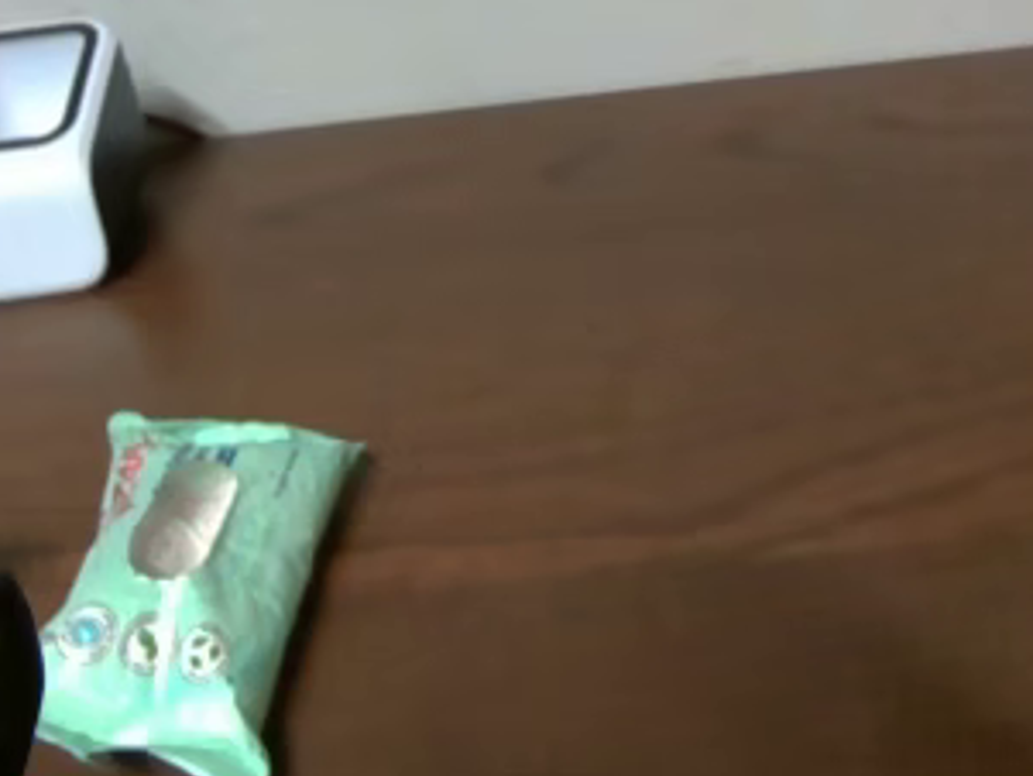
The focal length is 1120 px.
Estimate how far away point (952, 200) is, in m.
0.479
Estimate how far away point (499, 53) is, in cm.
59.6
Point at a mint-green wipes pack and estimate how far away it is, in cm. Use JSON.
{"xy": [163, 640], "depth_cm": 27.6}
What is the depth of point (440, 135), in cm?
58.7
